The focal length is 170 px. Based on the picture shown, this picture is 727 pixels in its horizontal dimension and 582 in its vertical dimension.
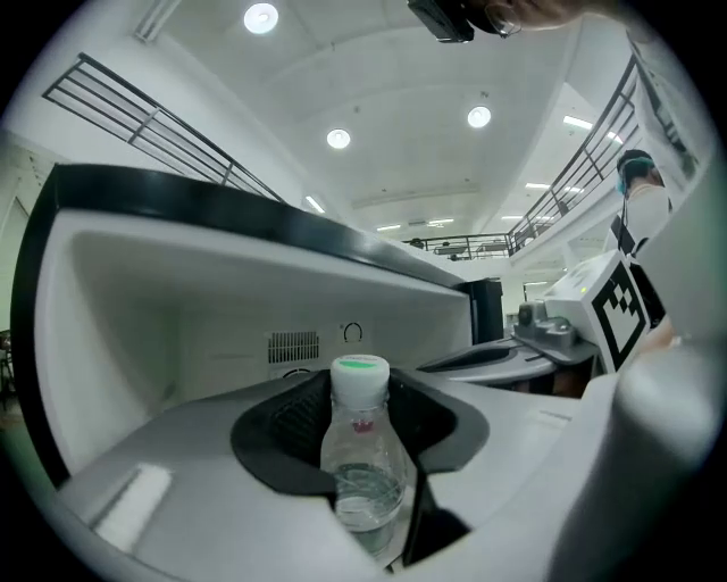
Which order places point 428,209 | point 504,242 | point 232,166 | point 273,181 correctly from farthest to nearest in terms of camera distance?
1. point 428,209
2. point 504,242
3. point 273,181
4. point 232,166

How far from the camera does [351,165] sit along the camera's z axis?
5.038m

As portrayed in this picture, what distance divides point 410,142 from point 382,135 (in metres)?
0.899

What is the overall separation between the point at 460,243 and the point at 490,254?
123.5 cm

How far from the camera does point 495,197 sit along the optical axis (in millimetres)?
5673

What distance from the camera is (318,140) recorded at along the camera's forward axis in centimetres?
398.6

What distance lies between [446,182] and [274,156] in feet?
19.555

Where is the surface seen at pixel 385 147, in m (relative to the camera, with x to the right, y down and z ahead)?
(0.753, -4.353, 4.391)

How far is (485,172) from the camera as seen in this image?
468.1 centimetres

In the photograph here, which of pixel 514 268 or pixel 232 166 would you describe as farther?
pixel 514 268

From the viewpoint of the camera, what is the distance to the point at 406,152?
4538 mm

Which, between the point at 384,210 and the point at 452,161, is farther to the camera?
the point at 384,210

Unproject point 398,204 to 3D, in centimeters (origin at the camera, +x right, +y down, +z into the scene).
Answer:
(160.7, -366.9, 695.1)

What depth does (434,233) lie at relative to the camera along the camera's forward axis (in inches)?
334.97

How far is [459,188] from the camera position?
18.843 feet

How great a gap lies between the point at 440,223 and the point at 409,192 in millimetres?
3033

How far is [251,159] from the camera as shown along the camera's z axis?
118.21 inches
